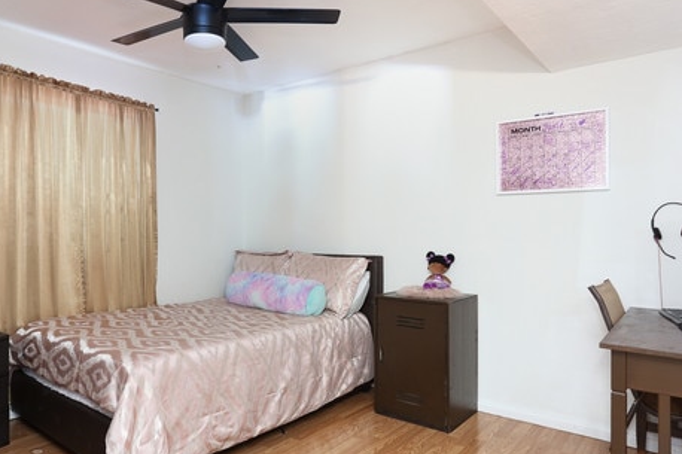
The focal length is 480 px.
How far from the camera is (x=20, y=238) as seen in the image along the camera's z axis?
2864 millimetres

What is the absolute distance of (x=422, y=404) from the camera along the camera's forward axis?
9.75 feet

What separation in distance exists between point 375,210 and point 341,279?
0.62m

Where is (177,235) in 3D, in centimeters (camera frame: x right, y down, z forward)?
(-136, 8, 392)

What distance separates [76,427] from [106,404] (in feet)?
1.20

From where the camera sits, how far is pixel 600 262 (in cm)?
291

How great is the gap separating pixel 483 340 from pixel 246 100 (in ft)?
9.77

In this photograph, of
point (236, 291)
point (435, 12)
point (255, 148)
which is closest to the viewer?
point (435, 12)

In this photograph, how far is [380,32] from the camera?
319 cm

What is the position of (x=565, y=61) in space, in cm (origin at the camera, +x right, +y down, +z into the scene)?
(126, -93, 291)

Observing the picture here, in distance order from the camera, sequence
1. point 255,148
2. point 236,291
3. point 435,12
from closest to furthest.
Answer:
point 435,12 < point 236,291 < point 255,148

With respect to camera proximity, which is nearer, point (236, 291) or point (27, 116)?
point (27, 116)

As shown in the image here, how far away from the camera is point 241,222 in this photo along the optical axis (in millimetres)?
4550

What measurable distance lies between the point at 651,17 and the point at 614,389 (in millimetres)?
1646

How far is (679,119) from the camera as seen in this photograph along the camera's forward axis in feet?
9.01

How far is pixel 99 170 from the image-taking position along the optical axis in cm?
333

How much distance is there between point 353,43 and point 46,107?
209 cm

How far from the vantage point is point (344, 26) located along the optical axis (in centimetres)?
308

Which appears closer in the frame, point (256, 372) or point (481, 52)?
point (256, 372)

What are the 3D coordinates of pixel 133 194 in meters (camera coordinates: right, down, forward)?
(-1.57, -0.25, 3.53)

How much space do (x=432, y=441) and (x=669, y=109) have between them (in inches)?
87.2

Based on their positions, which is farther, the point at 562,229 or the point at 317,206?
the point at 317,206

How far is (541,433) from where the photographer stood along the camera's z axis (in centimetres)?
291
